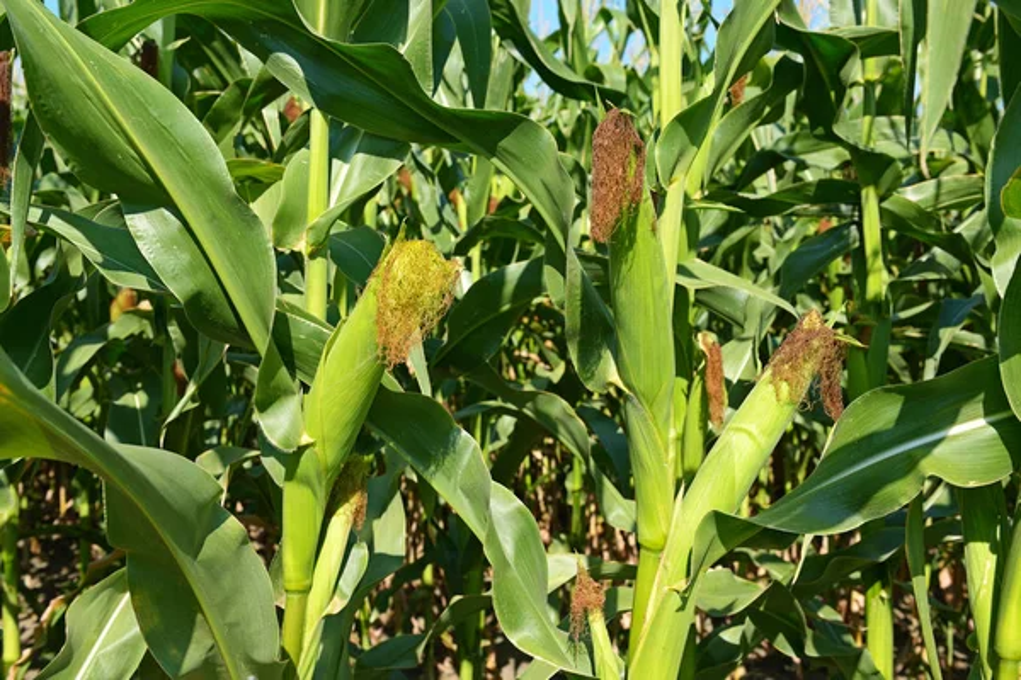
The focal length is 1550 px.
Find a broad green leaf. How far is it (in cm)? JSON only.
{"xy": [480, 515], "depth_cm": 112.2}
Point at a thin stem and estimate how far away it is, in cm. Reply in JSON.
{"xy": [313, 211], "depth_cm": 112.2}
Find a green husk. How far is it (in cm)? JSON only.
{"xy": [638, 328], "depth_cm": 110.7}
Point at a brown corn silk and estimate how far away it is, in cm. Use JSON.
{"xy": [615, 172], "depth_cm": 105.4}
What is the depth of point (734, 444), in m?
1.120
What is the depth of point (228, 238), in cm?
105.1
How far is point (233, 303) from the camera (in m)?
1.070
